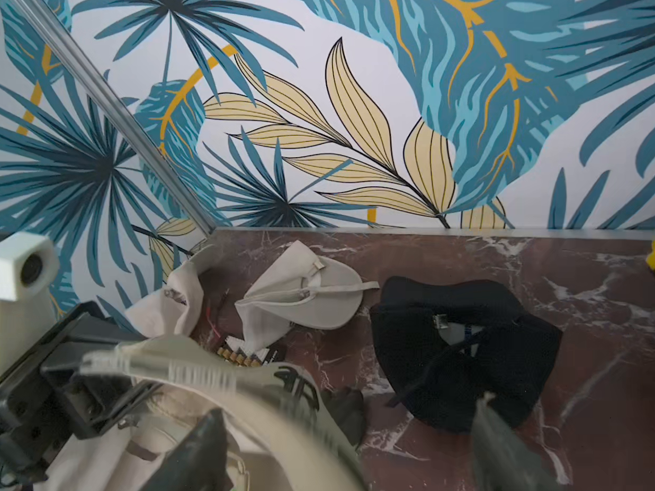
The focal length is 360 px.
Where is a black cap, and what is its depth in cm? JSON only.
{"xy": [441, 375], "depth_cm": 43.9}
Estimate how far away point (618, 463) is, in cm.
35.3
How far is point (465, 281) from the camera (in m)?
0.562
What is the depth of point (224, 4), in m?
0.555
